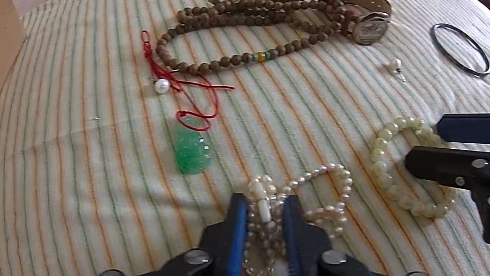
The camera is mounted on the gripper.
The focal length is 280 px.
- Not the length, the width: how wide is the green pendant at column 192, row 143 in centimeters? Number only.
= 1.8
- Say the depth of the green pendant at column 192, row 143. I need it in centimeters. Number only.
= 13.7
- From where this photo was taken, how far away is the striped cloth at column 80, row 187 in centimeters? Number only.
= 11.9
